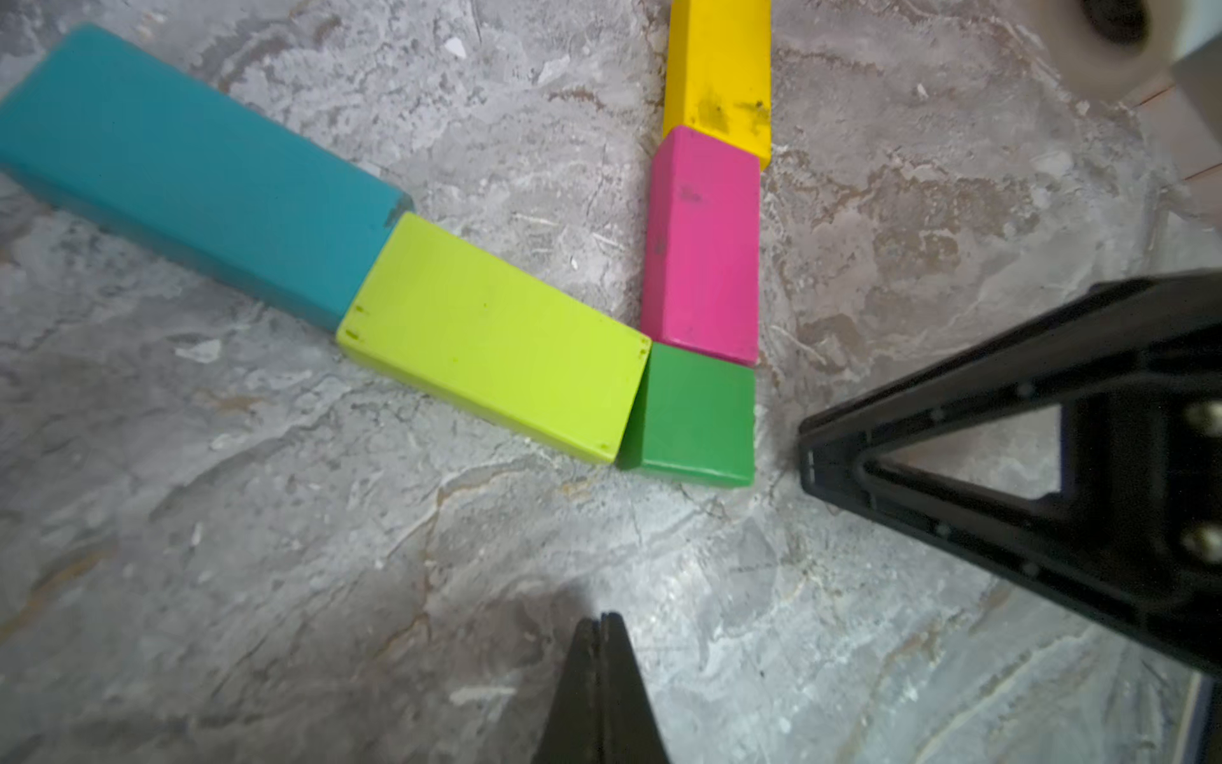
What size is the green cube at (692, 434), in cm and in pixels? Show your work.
Real size ≈ 2.9 cm
Edges: (682, 480), (710, 357)
Size in pixels = sqrt((710 - 682)^2 + (480 - 357)^2) = 126 px
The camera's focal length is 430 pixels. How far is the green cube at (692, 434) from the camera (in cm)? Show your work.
Depth = focal length * real size / size in pixels = 430 * 2.9 / 126 = 9.9 cm
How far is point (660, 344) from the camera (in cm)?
10.1
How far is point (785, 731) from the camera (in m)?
0.11
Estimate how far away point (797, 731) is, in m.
0.11
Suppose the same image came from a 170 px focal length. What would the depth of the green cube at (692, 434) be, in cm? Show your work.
Depth = focal length * real size / size in pixels = 170 * 2.9 / 126 = 3.9 cm
